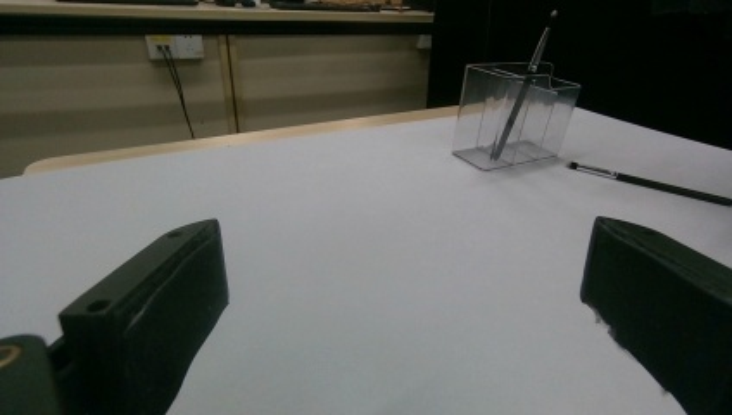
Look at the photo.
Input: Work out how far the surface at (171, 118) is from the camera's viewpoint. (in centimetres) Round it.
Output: 137 centimetres or so.
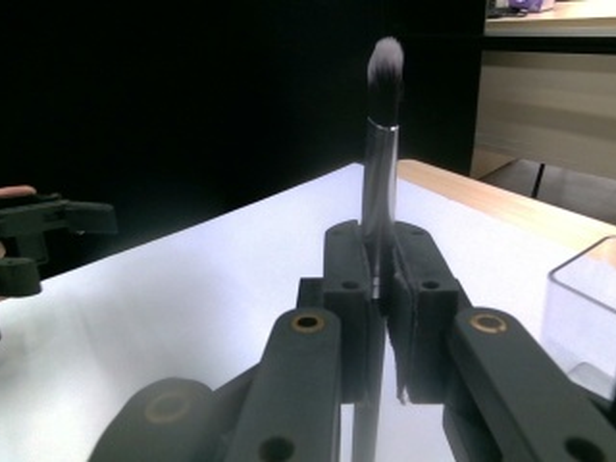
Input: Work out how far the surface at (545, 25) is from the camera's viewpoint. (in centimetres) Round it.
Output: 124 centimetres or so.
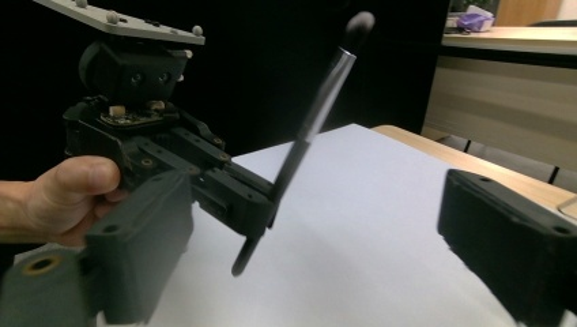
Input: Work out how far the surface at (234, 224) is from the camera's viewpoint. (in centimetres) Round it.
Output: 15 centimetres or so.
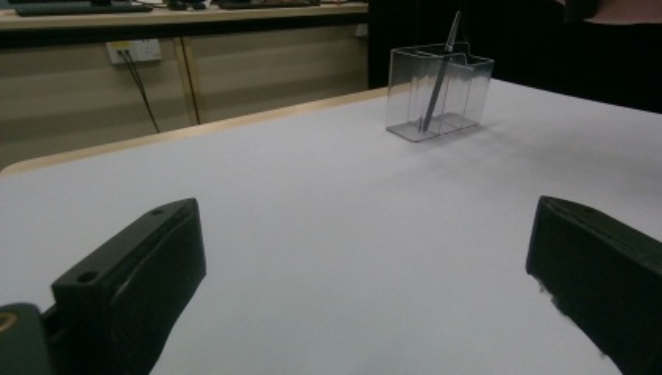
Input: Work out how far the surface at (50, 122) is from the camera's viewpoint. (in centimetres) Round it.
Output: 120 centimetres or so.
